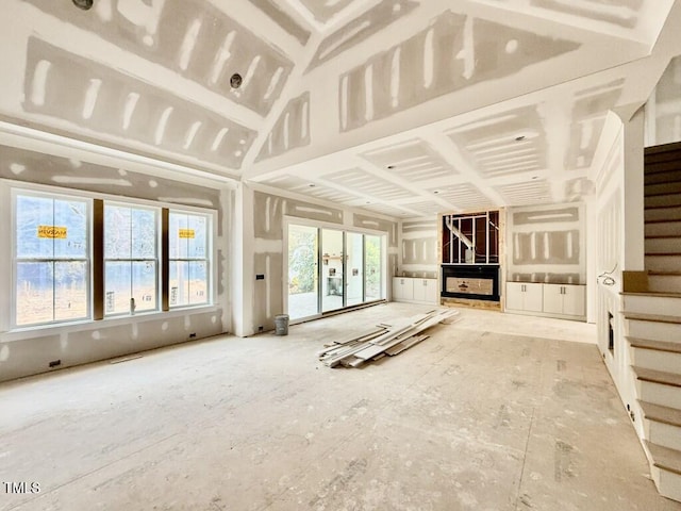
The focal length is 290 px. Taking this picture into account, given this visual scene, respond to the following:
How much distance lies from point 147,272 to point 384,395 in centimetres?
392

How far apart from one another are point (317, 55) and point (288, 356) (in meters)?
4.04

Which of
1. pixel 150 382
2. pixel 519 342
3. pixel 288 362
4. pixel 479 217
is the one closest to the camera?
pixel 150 382

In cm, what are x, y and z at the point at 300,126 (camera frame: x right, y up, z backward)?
(-56, 183, -413)

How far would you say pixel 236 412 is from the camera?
8.84 ft

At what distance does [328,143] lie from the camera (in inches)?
154

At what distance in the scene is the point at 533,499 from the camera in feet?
5.63

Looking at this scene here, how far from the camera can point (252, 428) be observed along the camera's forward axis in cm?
243

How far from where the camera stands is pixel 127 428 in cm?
245

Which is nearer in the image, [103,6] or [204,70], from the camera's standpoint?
[103,6]

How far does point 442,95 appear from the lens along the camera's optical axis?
2961 millimetres

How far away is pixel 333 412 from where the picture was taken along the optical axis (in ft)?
8.79

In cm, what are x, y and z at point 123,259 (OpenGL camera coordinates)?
(-313, -5, -422)

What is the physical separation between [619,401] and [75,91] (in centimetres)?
636

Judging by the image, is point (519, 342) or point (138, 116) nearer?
point (138, 116)

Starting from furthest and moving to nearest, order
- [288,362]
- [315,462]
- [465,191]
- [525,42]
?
[465,191], [288,362], [525,42], [315,462]

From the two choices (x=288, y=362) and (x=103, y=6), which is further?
(x=288, y=362)

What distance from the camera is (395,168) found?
470 centimetres

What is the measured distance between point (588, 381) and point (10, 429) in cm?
567

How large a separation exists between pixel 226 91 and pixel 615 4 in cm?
374

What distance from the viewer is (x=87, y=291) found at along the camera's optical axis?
12.9 ft

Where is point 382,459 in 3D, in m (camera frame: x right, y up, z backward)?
(0.30, -1.43, -2.05)

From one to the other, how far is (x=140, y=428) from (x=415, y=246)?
8648 millimetres
